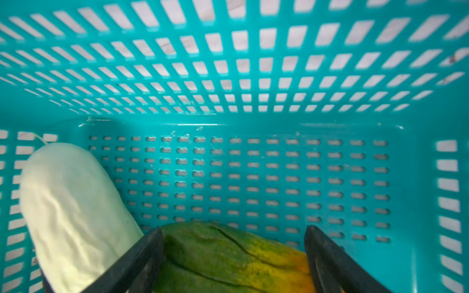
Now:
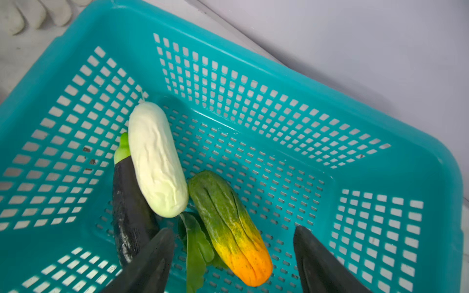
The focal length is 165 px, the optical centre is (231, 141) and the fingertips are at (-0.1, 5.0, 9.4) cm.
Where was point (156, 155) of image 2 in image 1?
[59, 243]
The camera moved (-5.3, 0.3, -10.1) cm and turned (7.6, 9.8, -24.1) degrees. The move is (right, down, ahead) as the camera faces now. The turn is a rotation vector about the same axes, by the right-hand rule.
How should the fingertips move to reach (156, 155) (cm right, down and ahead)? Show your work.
Same point in image 1: (59, 243)
Lens distortion: small
Without the rotation = (59, 243) rotated by (-7.6, -9.8, 24.1) degrees = (-78, 190)
Disparity in x = -78 − 156 = -234 px
Pixels from centre = -78 − 231 = -309 px
Depth = (focal length × move right − pixels from centre × move ahead) ÷ disparity = (165 × (-5.3) − (-309) × (-10.1)) ÷ (-234) = (-874.5 − 3120.9) ÷ (-234) = -3995.4 ÷ (-234) = 17.1 cm
Right of the camera = (x − centre x) × depth ÷ focal length = (156 − 231) × 17.1 ÷ 165 = -7.8 cm
Down from the camera = (y − centre y) × depth ÷ focal length = (155 − 141) × 17.1 ÷ 165 = 1.5 cm
From the fingertips = (right, down, depth) − fingertips = (-7.8, 1.5, 17.1) − (-0.1, 5.0, 9.4) = (-7.7, -3.5, 7.7) cm
Between the fingers? no
